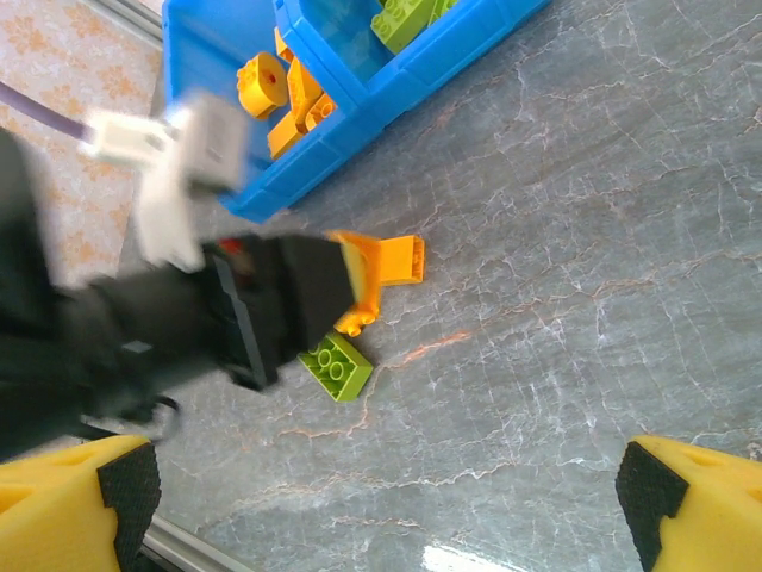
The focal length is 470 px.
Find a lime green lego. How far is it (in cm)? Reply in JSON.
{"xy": [335, 362], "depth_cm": 34.1}
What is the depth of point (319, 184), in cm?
42.8
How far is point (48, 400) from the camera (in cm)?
15.8
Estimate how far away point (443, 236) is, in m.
0.332
